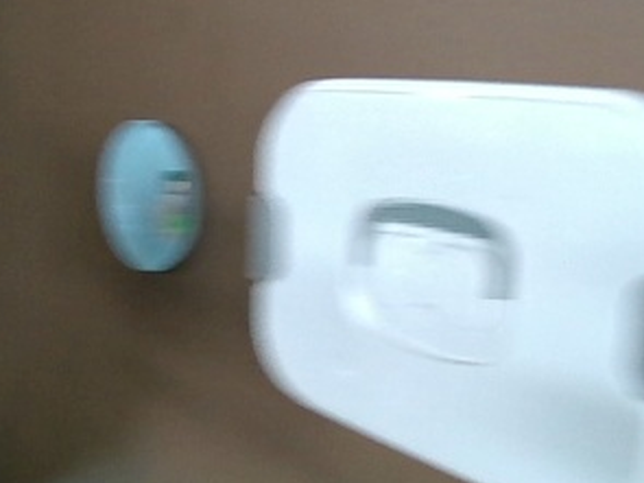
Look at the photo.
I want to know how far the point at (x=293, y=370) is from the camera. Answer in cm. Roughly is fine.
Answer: The point at (x=293, y=370) sits about 63 cm away.
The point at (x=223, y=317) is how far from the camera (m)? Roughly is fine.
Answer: Roughly 0.96 m from the viewpoint.
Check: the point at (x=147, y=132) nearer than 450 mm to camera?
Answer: no
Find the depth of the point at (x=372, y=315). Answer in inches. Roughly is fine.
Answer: Its depth is about 22 in.
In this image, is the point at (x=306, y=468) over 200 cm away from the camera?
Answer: no
